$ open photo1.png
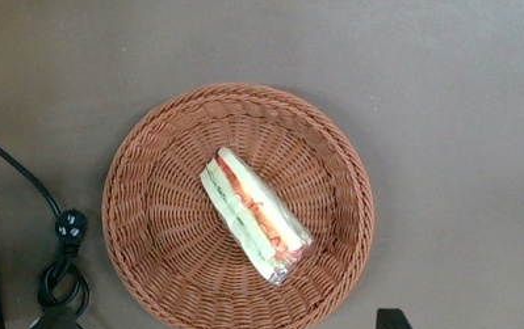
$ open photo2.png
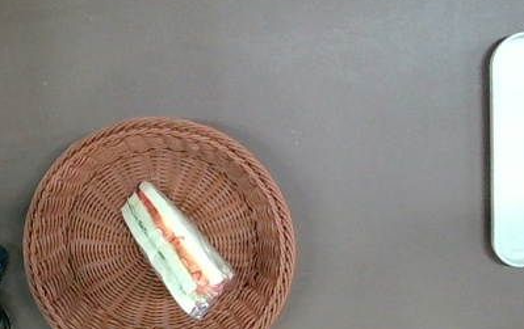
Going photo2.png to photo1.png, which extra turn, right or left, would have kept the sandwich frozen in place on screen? Right
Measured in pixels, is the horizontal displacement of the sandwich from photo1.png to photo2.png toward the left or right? Left
